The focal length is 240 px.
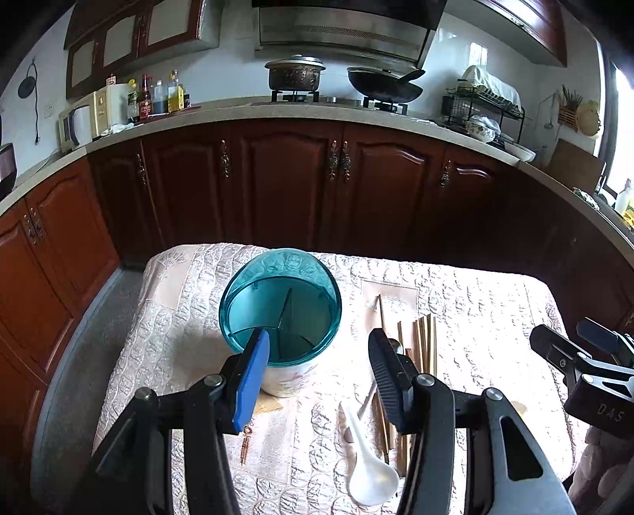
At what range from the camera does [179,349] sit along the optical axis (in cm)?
29.4

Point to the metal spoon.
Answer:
[397, 348]

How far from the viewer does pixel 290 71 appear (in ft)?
2.27

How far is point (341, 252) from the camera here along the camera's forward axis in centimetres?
105.0

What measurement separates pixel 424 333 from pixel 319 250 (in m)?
0.74

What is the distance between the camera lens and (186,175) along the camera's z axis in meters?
0.81

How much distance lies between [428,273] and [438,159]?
62.1 cm

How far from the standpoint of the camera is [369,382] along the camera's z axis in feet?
0.95

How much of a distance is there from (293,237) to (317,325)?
2.615 ft

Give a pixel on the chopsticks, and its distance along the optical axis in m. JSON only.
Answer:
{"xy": [424, 344], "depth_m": 0.333}

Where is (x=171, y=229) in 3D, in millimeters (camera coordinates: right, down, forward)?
(-667, -195, 965)

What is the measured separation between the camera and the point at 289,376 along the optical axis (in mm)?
210

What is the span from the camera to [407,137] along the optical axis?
0.72 m

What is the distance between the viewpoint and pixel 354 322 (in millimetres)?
360

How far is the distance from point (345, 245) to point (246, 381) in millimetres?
970

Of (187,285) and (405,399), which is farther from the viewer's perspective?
(187,285)

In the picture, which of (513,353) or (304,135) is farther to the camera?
(304,135)

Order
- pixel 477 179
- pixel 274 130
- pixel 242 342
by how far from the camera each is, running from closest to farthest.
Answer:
pixel 242 342 < pixel 274 130 < pixel 477 179

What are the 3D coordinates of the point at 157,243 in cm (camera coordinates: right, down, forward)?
(-78.7, -13.9, 101.2)
